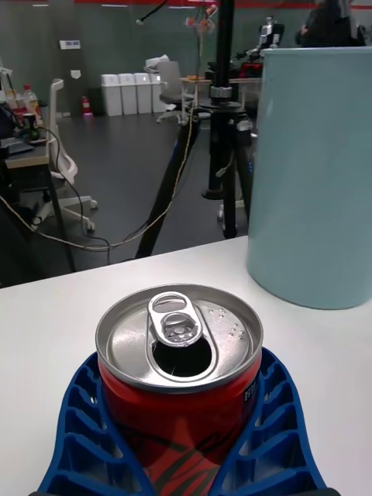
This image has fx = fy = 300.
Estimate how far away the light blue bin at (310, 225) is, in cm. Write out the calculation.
Actual size ≈ 22.1 cm
Edge pixels: (310, 49), (310, 306)
Apparent size = 306 - 49 = 257 px
Distance from the camera = focal length · actual size / apparent size = 300 · 22.1 / 257 = 25.8 cm
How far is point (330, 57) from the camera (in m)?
0.195
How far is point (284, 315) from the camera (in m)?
0.299
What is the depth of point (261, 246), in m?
0.315
